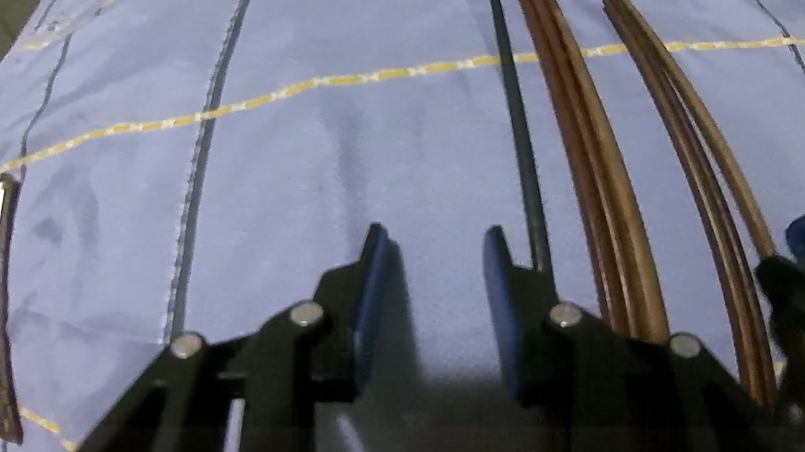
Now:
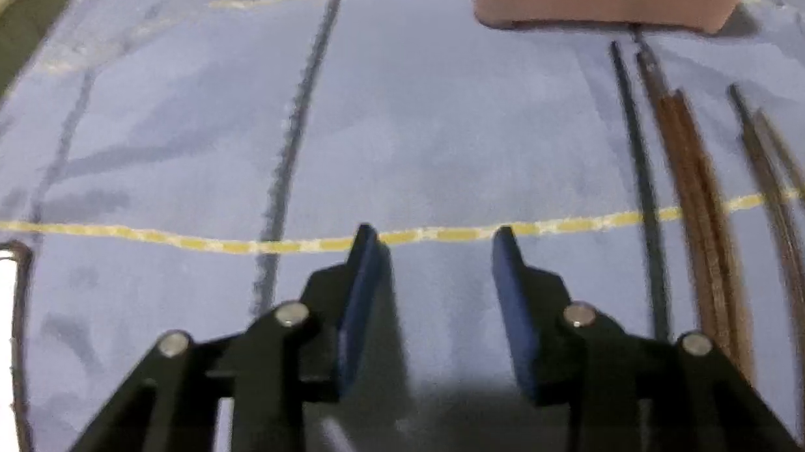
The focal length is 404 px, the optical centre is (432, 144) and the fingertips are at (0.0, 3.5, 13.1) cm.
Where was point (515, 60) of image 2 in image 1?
out of view
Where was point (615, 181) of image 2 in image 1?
[477, 39]
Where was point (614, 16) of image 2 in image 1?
out of view
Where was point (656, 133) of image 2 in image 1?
[518, 6]
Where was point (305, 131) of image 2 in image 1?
[234, 50]
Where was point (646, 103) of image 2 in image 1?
out of view
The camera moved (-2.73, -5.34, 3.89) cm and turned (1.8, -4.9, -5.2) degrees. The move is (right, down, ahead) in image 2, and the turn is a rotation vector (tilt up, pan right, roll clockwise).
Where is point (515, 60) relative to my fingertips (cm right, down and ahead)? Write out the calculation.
Same point in image 1: out of view, so can't triangulate
Estimated depth ~ 17.8 cm
Right of the camera = (x - centre x) * depth / focal length = (515 - 432) * 17.8 / 404 = 3.7 cm
Down from the camera = (y - centre y) * depth / focal length = (60 - 144) * 17.8 / 404 = -3.7 cm
Offset = (right, down, depth) - fingertips = (3.7, -3.7, 17.8) - (0.0, 3.5, 13.1) = (3.7, -7.2, 4.7) cm
Would closing now pinch that exact spot? no
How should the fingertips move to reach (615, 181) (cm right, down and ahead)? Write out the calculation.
Same point in image 1: (477, 39)
Lens distortion: small
Corrected for the turn = (477, 39) rotated by (-1.8, 4.9, 5.2) degrees = (521, 57)
Parallax in y = 57 - 181 = -124 px
Pixels from centre = 57 - 144 = -87 px
Depth = (focal length * move down - pixels from centre * move ahead) / parallax = (404 * (-5.34) - (-87) * 3.89) / (-124) = (-2157.36 - (-338.43)) / (-124) = -1818.93 / (-124) = 14.7 cm
Right of the camera ~ 7.2 cm
Down from the camera ~ 1.4 cm
Offset = (right, down, depth) - fingertips = (7.2, 1.4, 14.7) - (0.0, 3.5, 13.1) = (7.2, -2.1, 1.6) cm
Would closing now pinch that exact spot? no
